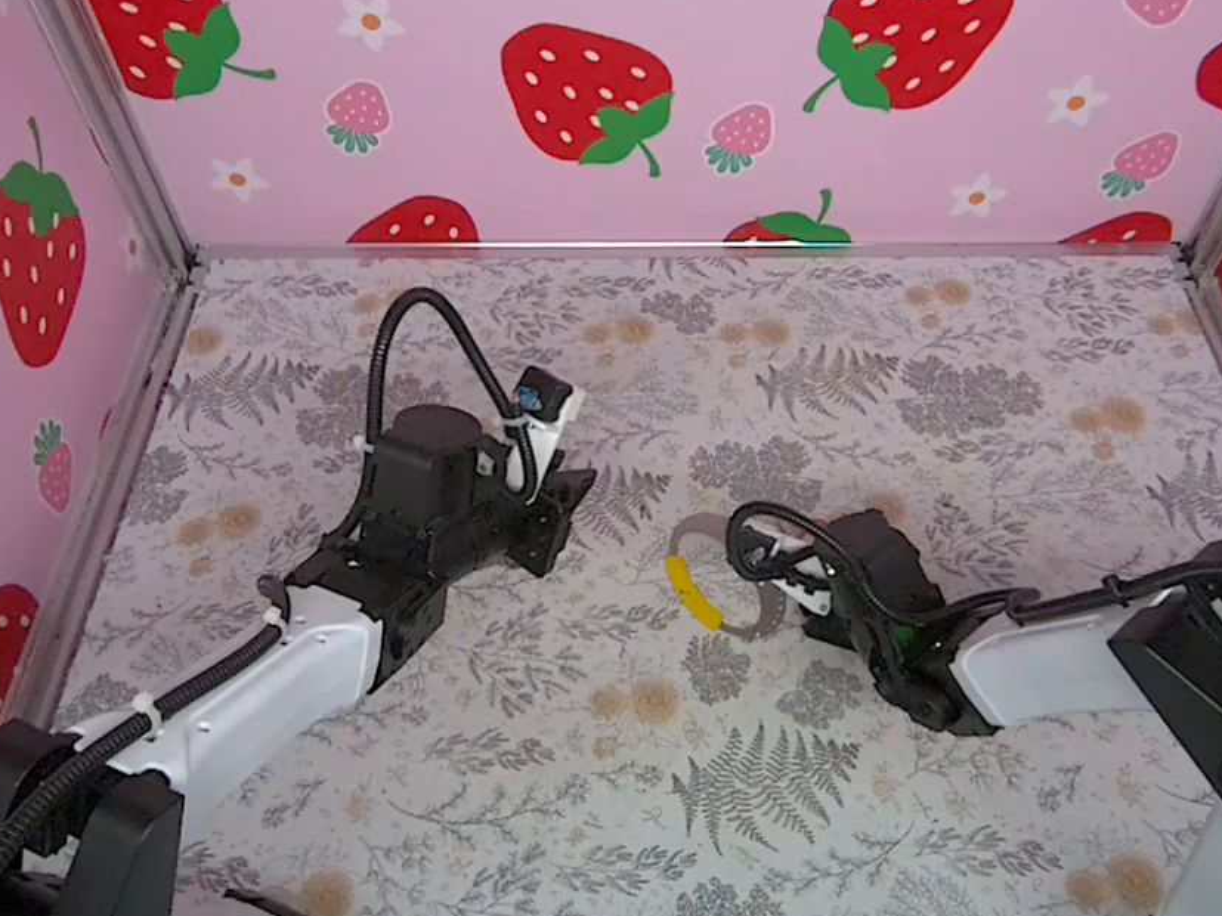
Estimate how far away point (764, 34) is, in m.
1.07
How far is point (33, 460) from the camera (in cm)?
99.8
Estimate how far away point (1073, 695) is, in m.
0.62
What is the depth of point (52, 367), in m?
1.03
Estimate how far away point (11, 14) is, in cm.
95.9
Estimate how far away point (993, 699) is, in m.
0.68
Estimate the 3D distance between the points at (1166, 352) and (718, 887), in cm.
73.1
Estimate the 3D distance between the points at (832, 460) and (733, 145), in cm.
35.9
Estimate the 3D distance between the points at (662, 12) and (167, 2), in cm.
47.4
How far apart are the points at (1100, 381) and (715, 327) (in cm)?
40.6
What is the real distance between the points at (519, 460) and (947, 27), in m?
0.64
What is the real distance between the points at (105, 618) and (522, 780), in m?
0.41
